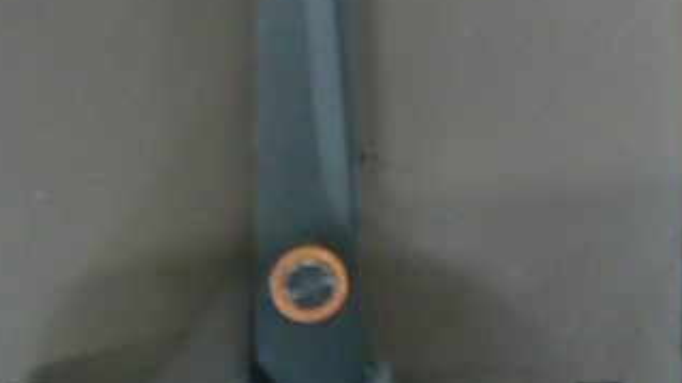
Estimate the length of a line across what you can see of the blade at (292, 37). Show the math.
True size ≈ 1.2 cm
Endpoints: (259, 39), (347, 36)
Size in the image = √((347 − 259)² + (39 − 36)²) = 88 px
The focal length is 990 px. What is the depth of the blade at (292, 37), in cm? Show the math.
Distance from the camera = focal length × true size / size in the image = 990 × 1.2 / 88 = 13.5 cm
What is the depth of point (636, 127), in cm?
14.2
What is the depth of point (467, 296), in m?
0.147
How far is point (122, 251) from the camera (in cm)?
14.4
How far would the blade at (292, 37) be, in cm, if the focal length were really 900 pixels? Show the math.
Distance from the camera = focal length × true size / size in the image = 900 × 1.2 / 88 = 12.3 cm
